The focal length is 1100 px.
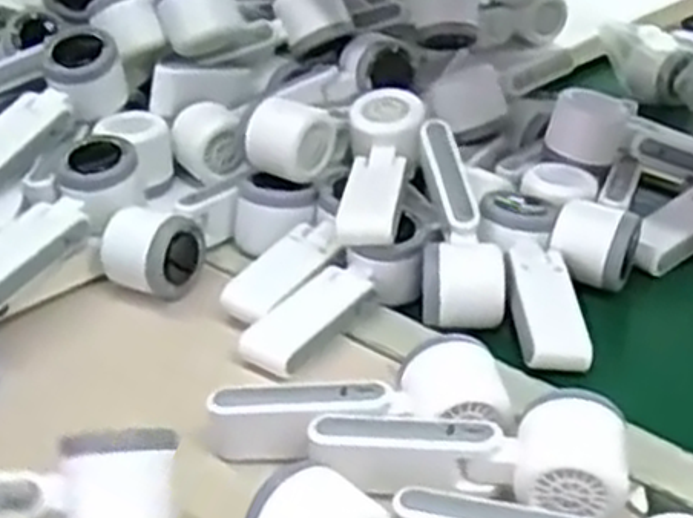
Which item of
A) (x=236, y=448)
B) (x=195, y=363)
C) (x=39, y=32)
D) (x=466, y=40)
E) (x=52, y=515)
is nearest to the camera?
(x=52, y=515)

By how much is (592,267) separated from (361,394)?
0.235 meters

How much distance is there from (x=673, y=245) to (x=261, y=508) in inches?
16.31

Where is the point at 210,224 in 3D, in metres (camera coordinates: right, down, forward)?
(-0.101, -0.026, 0.829)

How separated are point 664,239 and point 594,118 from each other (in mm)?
120

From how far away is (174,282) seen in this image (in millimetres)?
774

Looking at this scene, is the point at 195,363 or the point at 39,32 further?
the point at 39,32

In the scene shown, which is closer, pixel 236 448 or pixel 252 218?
pixel 236 448

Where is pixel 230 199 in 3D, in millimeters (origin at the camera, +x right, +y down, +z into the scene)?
(-87, -45, 836)

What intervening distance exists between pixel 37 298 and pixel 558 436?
38.6cm

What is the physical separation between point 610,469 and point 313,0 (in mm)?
536

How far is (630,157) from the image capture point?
2.915ft

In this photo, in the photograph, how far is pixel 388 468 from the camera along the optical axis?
58.7 cm

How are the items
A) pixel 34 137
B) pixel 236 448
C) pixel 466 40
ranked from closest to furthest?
1. pixel 236 448
2. pixel 34 137
3. pixel 466 40

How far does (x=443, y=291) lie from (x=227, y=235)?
0.653ft

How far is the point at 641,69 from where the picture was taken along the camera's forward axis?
109.1 cm

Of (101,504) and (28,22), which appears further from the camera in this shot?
(28,22)

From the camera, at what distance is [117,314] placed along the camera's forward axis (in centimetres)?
77.0

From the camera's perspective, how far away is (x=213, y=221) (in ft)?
2.727

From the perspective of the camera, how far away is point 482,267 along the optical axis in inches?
29.17

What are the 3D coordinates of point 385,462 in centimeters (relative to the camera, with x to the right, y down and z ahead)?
(2.1, 10.8, 58.7)

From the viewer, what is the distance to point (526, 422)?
587 mm

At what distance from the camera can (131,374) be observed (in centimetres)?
73.4
